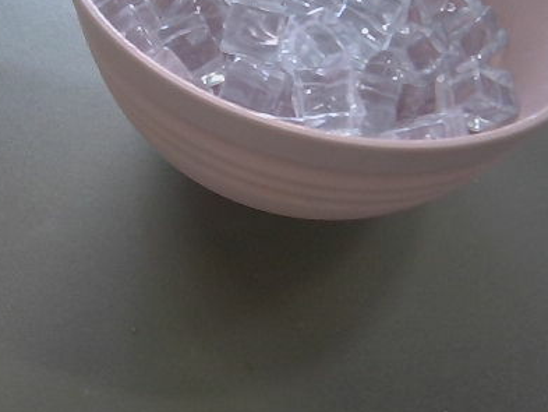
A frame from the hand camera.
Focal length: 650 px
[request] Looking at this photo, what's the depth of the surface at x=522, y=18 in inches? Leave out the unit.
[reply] 10.6
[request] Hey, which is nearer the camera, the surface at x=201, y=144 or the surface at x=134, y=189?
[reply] surface at x=201, y=144
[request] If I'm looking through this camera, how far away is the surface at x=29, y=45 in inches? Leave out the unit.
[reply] 12.3
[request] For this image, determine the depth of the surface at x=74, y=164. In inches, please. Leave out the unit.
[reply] 11.1
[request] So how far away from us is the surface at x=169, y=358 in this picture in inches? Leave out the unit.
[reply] 9.7
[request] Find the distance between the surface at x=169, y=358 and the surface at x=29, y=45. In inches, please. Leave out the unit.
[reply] 6.9
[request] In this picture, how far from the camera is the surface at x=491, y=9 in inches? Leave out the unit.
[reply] 11.0
